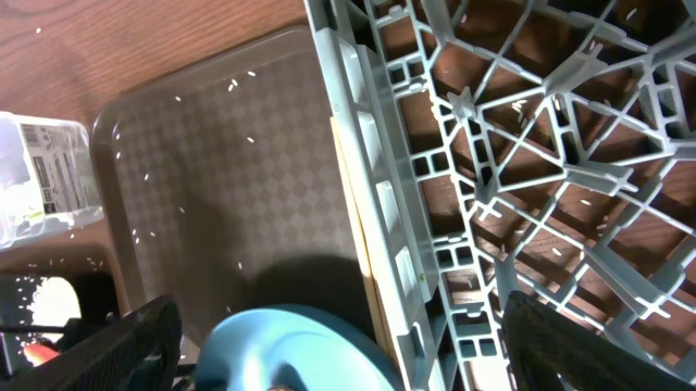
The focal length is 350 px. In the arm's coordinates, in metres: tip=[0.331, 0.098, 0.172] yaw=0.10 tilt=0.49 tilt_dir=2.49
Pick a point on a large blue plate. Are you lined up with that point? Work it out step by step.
Large blue plate: pixel (284, 345)
Spot straight below the gripper: (427, 224)
Gap right in the picture ≈ -0.126 m
Gap up in the picture ≈ -0.125 m
Picture right, in the arm's axes = (cos(yaw), sin(yaw)) = (cos(0.10), sin(0.10)) = (0.995, 0.100)
Picture up, in the arm's axes = (-sin(yaw), cos(yaw)) = (-0.100, 0.995)
Move = gap right · picture right + gap up · picture up = -0.126 · (0.995, 0.100) + (-0.125) · (-0.100, 0.995) = (-0.113, -0.137) m
Target = tip + move = (0.331, 0.098) + (-0.113, -0.137) = (0.218, -0.039) m
Length of the move = √((-0.113)² + (-0.137)²) = 0.178 m
Lined up (within 0.02 m)? 0.178 ≥ 0.02, so no
